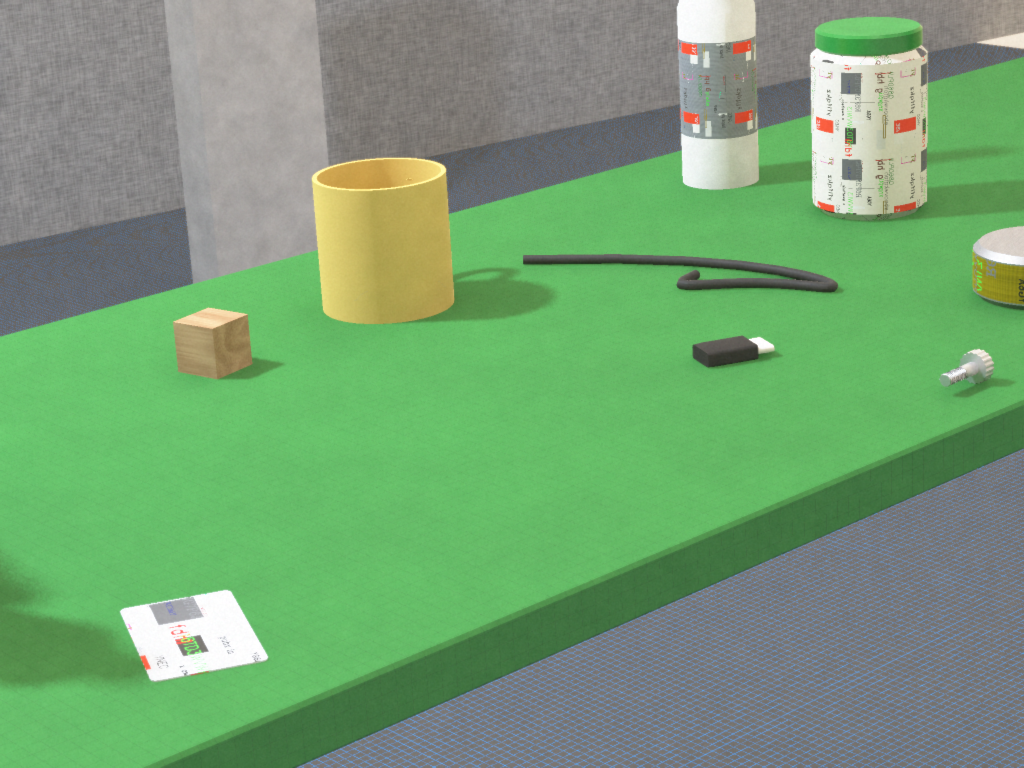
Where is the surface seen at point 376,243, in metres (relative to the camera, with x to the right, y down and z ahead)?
(-0.088, -0.091, 1.542)

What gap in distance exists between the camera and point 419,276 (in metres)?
1.557

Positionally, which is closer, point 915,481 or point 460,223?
point 915,481

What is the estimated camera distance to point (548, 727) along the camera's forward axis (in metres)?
2.875

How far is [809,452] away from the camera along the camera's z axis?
4.236ft

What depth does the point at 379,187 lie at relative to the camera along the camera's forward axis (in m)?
1.618

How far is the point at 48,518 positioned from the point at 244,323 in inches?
10.19

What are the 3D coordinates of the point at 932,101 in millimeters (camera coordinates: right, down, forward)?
(373, -250, 2100)

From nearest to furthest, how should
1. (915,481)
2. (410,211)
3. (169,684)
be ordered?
(169,684) → (915,481) → (410,211)

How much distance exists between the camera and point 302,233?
4659mm

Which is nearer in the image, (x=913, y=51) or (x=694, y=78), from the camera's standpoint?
(x=913, y=51)

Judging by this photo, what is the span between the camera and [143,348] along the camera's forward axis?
1.538 m

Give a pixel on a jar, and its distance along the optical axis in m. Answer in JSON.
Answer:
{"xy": [869, 118], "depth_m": 1.705}

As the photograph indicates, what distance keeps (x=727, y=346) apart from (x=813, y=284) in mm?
151

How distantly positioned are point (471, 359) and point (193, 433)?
0.638 ft

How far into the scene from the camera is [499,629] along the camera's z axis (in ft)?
3.629

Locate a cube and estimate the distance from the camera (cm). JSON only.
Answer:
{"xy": [212, 343], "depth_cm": 146.2}

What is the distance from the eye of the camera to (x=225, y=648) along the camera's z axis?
1.091 metres

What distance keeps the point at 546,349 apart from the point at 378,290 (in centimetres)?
13.2
